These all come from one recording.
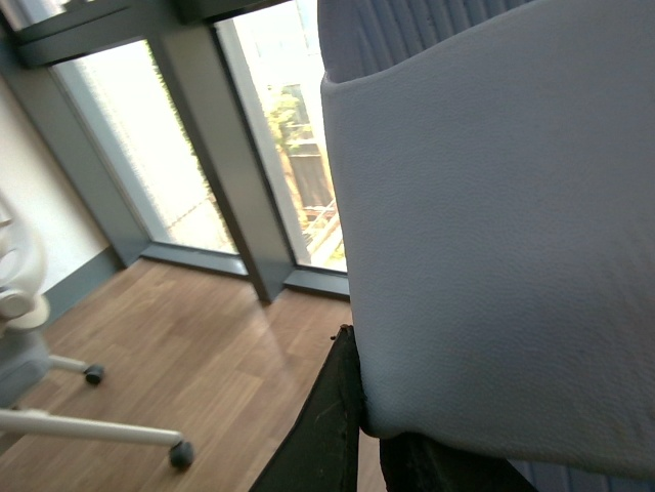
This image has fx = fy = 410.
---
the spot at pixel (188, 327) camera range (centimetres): 122.7
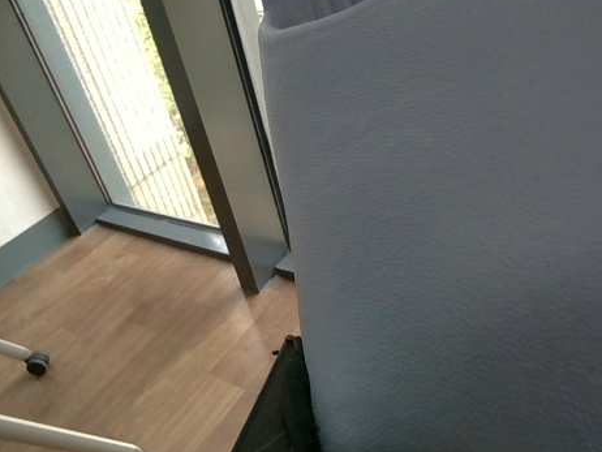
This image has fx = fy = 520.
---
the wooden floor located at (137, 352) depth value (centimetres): 111.5
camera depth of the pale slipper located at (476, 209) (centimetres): 7.0
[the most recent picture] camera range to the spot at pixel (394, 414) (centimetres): 7.1
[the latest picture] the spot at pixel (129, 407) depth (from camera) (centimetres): 98.3
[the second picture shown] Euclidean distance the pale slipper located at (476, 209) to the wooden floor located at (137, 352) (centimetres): 114.8
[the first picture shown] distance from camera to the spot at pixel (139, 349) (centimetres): 119.4
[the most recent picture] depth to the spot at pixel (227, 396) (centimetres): 96.1
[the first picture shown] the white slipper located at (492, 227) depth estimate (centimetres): 7.1
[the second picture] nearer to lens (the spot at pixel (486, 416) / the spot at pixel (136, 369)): spot at pixel (486, 416)
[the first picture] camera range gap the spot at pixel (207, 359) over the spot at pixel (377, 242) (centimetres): 101.3
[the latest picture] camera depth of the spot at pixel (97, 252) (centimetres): 154.3
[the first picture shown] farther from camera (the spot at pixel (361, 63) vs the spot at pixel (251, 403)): spot at pixel (251, 403)
